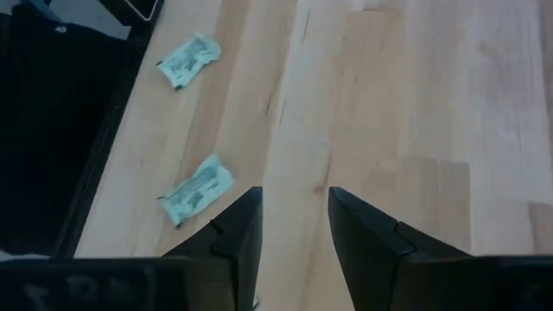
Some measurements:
how far do the fingers have to go forward to get to the pale green packet at pixel (199,52)
16.6 centimetres.
Calculate the end-effector-frame translation, excluding approach, that aligns the gripper with the pale green packet at pixel (199,52).
Left by 7.7 centimetres, up by 5.3 centimetres.
